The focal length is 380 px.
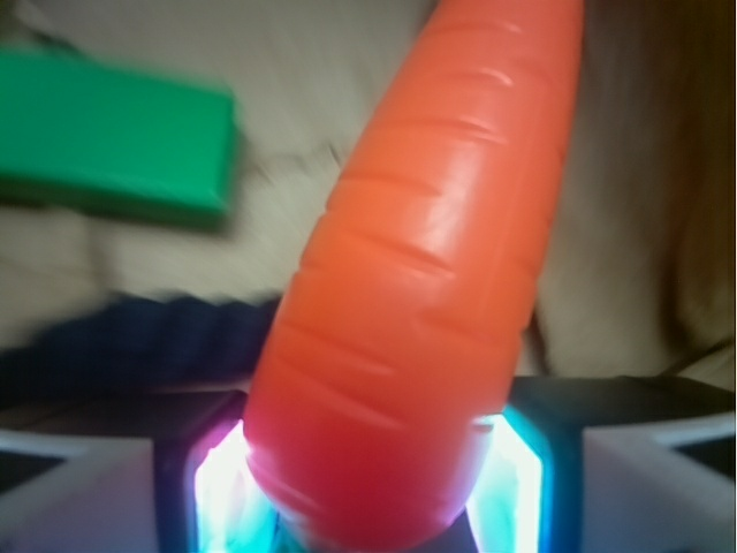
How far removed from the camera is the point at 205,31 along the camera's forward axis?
11.7cm

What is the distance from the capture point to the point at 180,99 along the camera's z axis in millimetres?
101

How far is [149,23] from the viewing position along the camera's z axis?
114mm

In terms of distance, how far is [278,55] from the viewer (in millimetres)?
120

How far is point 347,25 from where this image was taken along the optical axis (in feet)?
0.41
